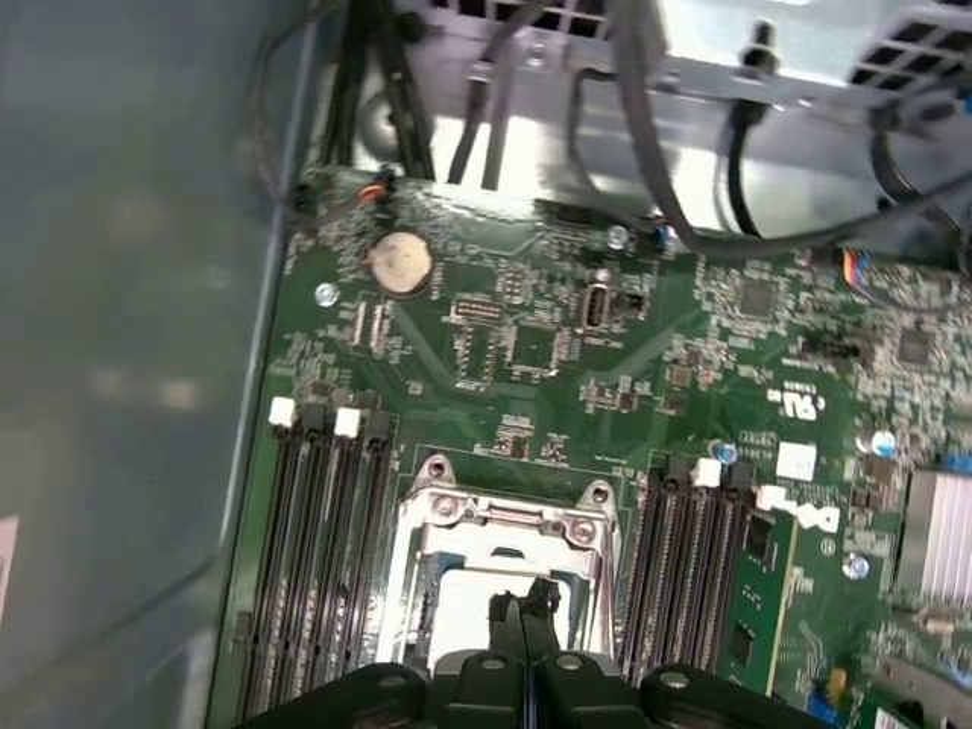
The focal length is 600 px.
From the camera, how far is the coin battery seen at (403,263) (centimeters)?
20.2cm.
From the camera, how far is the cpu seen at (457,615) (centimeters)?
19.7cm.
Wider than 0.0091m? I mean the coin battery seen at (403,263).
Yes.
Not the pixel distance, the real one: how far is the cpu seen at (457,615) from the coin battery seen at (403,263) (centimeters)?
11.8cm.
